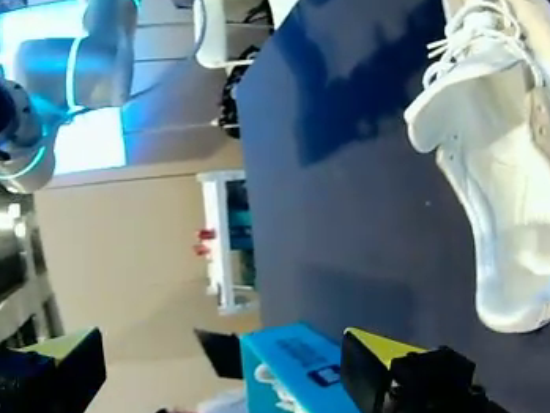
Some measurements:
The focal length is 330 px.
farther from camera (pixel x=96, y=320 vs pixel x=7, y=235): pixel x=7, y=235
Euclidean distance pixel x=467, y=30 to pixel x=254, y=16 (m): 2.04
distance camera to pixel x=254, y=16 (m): 1.88
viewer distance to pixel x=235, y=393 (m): 1.75
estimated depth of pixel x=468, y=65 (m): 0.12
